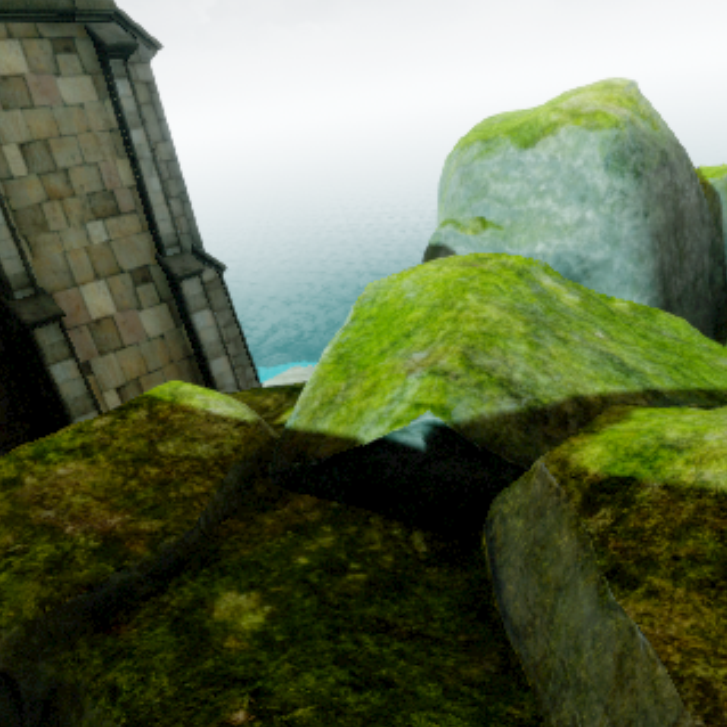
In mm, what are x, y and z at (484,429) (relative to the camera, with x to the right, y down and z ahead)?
(559, 313, 3292)

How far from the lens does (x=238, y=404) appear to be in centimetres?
445

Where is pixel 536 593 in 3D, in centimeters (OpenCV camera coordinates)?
(59, 78, 233)

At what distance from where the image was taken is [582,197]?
6695 mm

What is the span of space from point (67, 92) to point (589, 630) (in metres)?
17.6

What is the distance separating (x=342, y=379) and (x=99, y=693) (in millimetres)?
1935

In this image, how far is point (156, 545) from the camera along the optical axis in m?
3.09

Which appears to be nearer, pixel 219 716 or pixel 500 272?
pixel 219 716

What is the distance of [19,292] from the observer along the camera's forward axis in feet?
53.3

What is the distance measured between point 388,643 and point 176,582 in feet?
3.26

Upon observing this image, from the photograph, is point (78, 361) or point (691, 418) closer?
point (691, 418)

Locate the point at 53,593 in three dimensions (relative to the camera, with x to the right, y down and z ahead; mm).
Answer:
(-1194, 912, 2887)

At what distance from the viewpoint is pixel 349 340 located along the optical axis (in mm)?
4253

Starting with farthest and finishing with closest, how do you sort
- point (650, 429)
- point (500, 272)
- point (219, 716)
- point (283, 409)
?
point (283, 409) > point (500, 272) > point (650, 429) > point (219, 716)

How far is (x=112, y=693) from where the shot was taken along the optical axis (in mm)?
2576

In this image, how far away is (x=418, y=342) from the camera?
12.8 ft

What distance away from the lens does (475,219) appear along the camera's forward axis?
7.31 m

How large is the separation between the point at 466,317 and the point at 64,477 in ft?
7.01

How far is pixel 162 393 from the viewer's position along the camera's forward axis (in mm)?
4294

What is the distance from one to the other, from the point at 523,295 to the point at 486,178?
128 inches

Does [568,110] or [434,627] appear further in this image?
[568,110]

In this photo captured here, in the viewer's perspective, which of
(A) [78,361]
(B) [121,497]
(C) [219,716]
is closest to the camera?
(C) [219,716]

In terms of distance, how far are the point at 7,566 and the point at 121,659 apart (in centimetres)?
67
